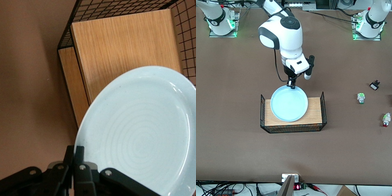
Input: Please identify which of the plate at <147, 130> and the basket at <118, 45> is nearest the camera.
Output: plate
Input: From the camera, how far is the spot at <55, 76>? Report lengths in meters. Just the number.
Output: 0.341
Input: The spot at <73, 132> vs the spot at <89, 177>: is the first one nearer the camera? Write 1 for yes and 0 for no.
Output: 0
